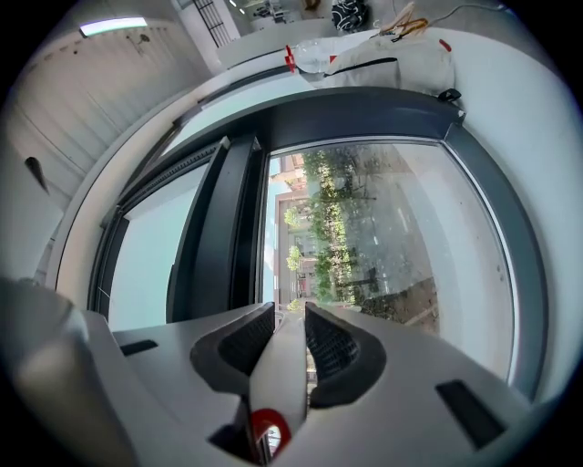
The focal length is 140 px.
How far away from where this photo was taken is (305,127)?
29.2 centimetres

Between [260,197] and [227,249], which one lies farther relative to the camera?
[260,197]

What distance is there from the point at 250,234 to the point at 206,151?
272 mm

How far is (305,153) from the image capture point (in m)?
0.36

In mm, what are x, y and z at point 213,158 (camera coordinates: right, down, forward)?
(-167, -168, 255)

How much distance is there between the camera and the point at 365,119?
0.26 metres

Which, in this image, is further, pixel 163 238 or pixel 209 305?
pixel 163 238

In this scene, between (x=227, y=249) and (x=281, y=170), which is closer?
(x=227, y=249)

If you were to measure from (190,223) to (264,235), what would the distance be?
0.14 meters

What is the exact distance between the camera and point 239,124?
273 millimetres

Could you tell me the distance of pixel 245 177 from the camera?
0.23m

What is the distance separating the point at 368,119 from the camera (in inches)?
10.22

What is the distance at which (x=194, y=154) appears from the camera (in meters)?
0.31

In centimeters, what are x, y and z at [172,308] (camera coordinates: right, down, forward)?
(-15.3, 9.6, 13.4)

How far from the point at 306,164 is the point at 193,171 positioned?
0.33 metres

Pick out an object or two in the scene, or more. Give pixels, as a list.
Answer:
- glass [383, 238]
- squeegee [281, 368]

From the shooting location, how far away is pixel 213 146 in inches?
11.40

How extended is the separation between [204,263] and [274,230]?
0.520ft
